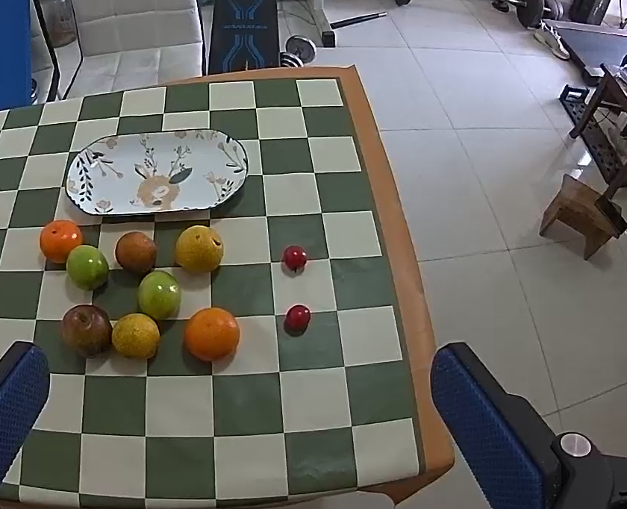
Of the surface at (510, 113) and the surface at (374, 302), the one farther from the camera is the surface at (510, 113).
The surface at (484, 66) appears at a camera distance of 214.8 centimeters.
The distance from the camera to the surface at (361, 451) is 51.0 centimeters.
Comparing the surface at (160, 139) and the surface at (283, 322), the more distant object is the surface at (160, 139).
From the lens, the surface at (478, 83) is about 205.3 centimeters away.
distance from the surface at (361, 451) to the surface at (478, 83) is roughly 201.4 centimeters
